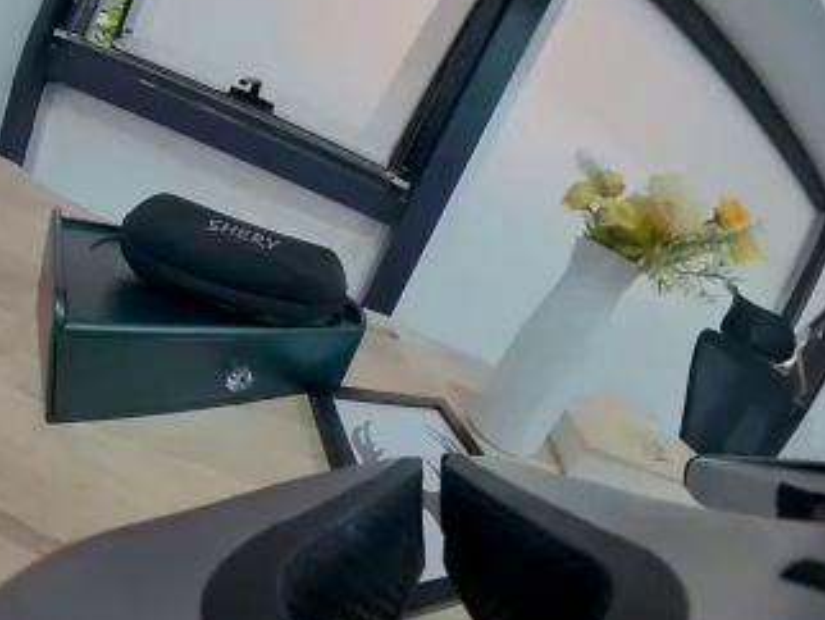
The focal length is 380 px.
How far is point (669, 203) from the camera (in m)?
0.318
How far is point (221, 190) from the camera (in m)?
0.741
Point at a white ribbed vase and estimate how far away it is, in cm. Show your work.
Location: (552, 352)
Edge pixels: (520, 328), (585, 370)
Span in pixels = √((585 − 520)² + (370 − 328)²) = 77 px
Real span ≈ 7.8 cm
Depth = focal length × real span ÷ span in pixels = 380 × 7.8 ÷ 77 = 38.5 cm
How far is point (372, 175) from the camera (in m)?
0.775
